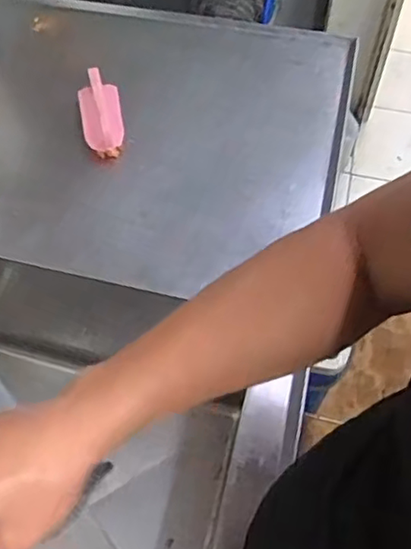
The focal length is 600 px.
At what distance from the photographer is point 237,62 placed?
0.90 metres

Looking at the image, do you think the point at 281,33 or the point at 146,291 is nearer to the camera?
the point at 146,291

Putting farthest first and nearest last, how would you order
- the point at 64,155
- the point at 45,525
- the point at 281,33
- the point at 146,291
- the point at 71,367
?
the point at 71,367
the point at 281,33
the point at 64,155
the point at 146,291
the point at 45,525

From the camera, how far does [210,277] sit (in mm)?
733

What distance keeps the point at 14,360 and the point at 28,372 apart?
1.32 inches

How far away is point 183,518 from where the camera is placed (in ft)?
3.04

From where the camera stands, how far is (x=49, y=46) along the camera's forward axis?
98.9 cm

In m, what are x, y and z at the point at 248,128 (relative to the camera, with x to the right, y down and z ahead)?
(0.062, -0.211, 0.855)

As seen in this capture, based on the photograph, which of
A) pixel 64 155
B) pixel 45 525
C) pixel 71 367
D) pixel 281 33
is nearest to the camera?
pixel 45 525

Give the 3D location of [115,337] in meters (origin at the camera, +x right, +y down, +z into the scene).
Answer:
(-0.132, 0.088, 0.894)

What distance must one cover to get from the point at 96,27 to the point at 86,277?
47.8 centimetres

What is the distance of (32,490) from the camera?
37.2 centimetres

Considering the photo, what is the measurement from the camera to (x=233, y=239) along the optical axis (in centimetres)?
75.1

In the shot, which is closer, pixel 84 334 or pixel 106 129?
pixel 106 129

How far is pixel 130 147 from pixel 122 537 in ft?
1.78

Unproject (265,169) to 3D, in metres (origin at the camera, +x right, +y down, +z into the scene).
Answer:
(0.080, -0.139, 0.789)

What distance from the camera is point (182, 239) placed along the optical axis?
757mm

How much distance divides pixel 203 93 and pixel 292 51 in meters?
0.16

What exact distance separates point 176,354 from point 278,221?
405 mm

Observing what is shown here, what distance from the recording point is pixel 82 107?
833 millimetres

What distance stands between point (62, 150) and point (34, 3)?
1.108 feet

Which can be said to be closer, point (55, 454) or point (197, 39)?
point (55, 454)

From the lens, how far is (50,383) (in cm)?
105.4
